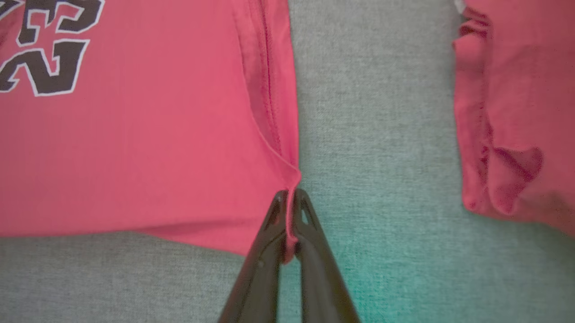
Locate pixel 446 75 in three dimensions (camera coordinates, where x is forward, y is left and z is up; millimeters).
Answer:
(121, -88, 58)

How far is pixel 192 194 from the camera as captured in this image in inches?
4.57

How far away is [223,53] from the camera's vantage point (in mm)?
131

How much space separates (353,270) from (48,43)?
0.811 feet

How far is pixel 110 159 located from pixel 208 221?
69 millimetres

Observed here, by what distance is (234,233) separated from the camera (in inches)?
4.41

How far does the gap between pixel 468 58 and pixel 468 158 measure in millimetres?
49

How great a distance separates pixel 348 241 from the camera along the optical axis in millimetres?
108

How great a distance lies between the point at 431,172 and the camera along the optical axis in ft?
0.365

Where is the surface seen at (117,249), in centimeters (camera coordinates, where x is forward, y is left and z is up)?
(11.7, 9.2, -3.8)

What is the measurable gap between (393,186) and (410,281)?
46 millimetres

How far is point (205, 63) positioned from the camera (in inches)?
5.14

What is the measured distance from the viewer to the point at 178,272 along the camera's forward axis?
112mm

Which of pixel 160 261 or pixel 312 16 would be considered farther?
pixel 312 16

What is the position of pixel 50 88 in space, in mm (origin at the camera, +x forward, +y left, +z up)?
(137, 155, 60)

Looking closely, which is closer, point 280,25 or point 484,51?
point 484,51

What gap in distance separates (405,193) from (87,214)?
170mm

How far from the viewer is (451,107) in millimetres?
117

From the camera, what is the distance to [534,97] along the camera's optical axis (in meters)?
0.089

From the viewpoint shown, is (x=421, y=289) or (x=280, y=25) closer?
(x=421, y=289)

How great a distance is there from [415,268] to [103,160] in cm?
17.5
